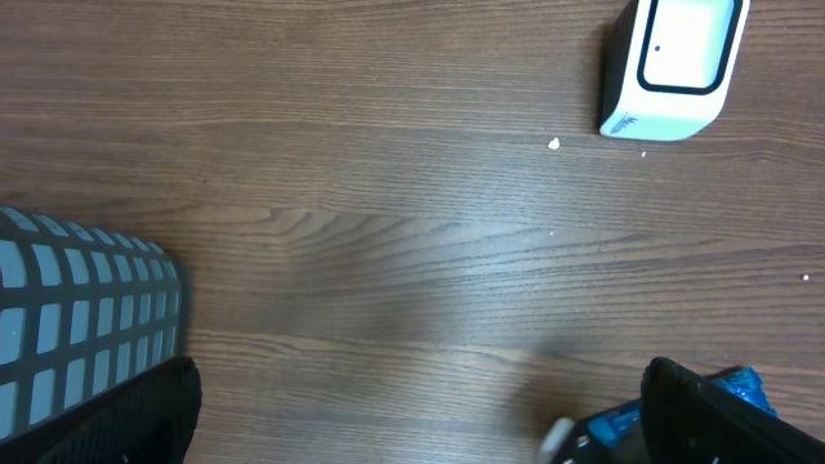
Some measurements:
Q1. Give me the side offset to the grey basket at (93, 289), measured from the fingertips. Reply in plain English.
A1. 0.198m to the left or so.

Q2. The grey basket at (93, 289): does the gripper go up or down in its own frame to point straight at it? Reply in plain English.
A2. It's down in the gripper's frame.

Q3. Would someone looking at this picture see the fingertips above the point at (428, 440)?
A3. Yes.

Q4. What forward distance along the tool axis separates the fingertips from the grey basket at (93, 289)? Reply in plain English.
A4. It's 0.143m.

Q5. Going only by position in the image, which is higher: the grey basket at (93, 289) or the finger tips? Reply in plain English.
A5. The grey basket at (93, 289) is higher in the image.

